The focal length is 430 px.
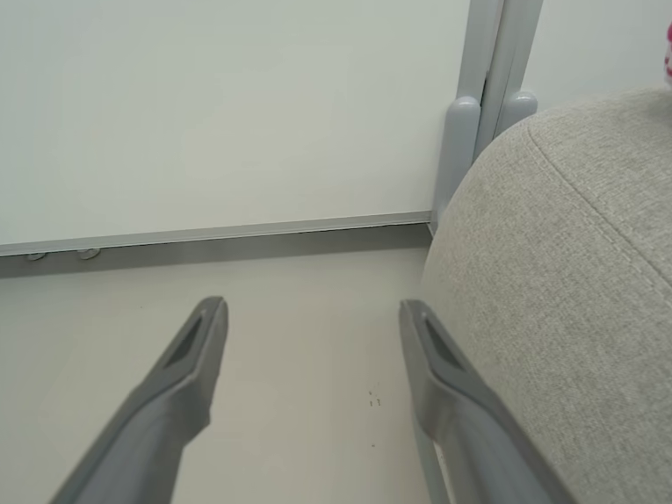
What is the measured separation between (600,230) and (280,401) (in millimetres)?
399

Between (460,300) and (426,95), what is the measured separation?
1.197ft

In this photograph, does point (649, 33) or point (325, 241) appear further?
point (325, 241)

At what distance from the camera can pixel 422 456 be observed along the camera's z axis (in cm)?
44.0

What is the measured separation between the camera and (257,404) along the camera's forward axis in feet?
1.624

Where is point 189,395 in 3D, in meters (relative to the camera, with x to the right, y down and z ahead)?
(-0.029, 0.028, 0.080)

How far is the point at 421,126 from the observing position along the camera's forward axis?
0.581 meters

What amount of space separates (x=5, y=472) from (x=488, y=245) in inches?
21.61

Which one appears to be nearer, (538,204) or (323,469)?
(538,204)

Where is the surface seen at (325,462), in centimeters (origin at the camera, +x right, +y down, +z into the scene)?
(-1.0, 22.4, 43.8)

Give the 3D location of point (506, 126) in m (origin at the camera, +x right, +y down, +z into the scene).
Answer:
(0.214, -0.156, 0.584)

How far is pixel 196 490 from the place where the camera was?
412 mm

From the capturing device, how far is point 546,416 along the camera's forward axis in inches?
7.06

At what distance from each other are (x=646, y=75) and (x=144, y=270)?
0.747 meters

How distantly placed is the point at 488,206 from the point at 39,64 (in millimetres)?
521

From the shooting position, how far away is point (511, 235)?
23.7 cm

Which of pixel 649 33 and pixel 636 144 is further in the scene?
pixel 649 33

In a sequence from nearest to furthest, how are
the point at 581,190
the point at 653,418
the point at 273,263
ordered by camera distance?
1. the point at 653,418
2. the point at 581,190
3. the point at 273,263

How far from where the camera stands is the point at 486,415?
74 mm

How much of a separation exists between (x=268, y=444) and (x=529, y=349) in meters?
0.346

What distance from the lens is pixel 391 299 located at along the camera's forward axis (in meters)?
0.633

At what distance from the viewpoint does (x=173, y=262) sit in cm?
70.9

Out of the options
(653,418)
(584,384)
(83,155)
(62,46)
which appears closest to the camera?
(653,418)
